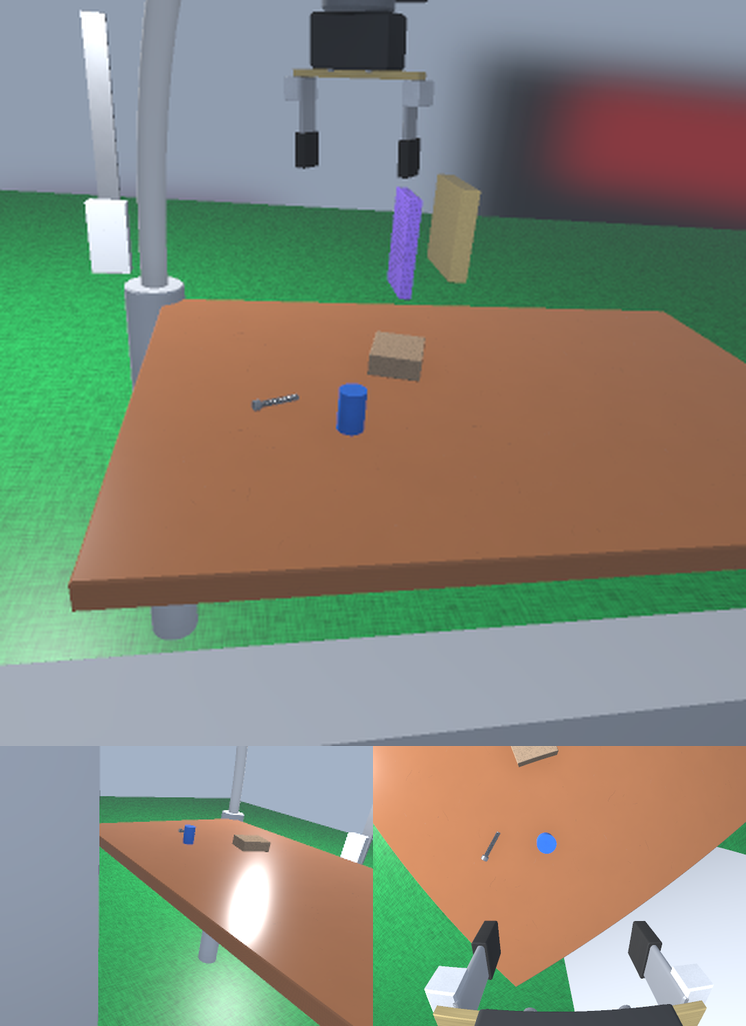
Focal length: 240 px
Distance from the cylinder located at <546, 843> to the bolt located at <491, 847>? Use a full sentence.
The Euclidean distance from the bolt located at <491, 847> to the cylinder located at <546, 843> measures 4.0 inches.
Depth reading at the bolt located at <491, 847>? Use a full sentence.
The camera is separated from the bolt located at <491, 847> by 15.4 inches.
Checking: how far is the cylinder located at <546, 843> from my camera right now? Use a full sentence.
From where the picture was taken, the cylinder located at <546, 843> is about 14.2 inches away.
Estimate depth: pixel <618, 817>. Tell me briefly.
The distance from the camera to pixel <618, 817> is 16.0 inches.
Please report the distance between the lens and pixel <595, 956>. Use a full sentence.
In this image, the depth of pixel <595, 956> is roughly 35.8 inches.
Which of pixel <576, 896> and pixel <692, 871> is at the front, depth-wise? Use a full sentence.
Comparing how far pixel <576, 896> and pixel <692, 871> are from the camera, the nearer is pixel <576, 896>.
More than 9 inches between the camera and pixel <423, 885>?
Yes
